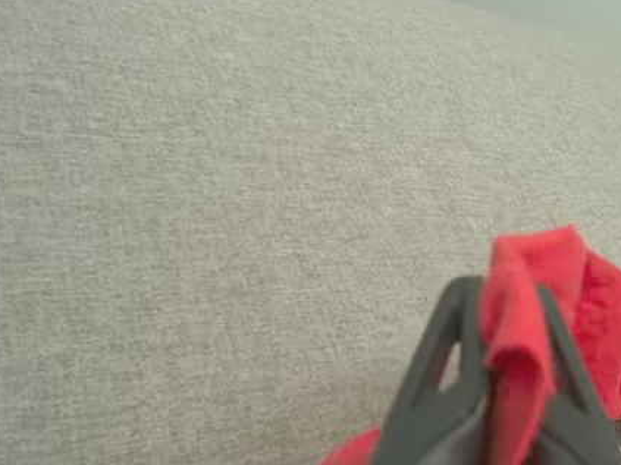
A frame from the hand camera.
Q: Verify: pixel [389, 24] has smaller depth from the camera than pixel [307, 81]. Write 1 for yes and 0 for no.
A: 0
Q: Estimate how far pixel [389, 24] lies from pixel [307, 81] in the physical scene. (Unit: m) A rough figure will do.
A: They're about 0.08m apart.
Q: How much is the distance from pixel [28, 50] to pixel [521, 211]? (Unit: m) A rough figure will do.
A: I'd say 0.18m.
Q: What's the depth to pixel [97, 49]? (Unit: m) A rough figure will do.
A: I'd say 0.25m.
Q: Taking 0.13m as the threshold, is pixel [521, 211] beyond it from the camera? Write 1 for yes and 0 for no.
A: 1
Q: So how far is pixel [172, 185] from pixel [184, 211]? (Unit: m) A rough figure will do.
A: Looks like 0.01m.
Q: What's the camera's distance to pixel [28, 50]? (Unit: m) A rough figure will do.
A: Close to 0.24m.
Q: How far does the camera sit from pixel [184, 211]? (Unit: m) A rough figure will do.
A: 0.22m from the camera.
